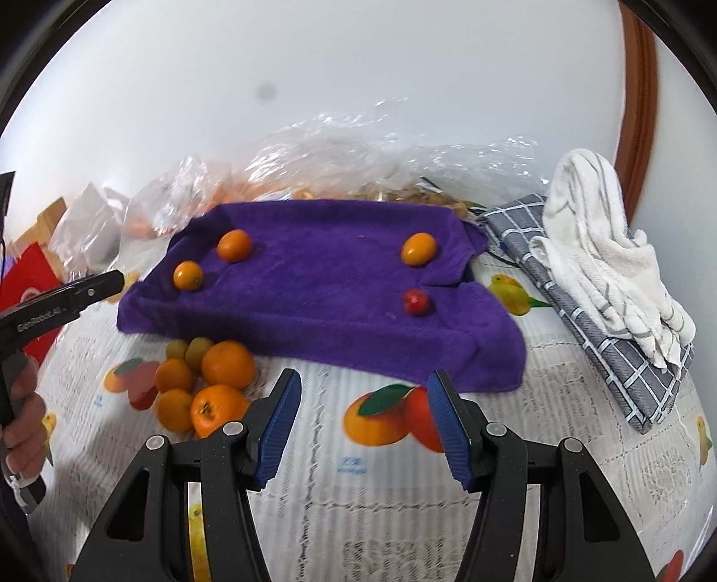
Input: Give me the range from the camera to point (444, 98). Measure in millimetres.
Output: about 327 millimetres
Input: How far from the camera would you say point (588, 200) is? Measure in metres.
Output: about 0.210 metres
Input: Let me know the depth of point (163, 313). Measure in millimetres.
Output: about 203 millimetres
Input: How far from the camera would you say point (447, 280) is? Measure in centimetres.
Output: about 24.6 centimetres
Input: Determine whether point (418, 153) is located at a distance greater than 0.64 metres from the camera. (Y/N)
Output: N
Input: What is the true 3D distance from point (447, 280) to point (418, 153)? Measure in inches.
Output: about 7.1 inches
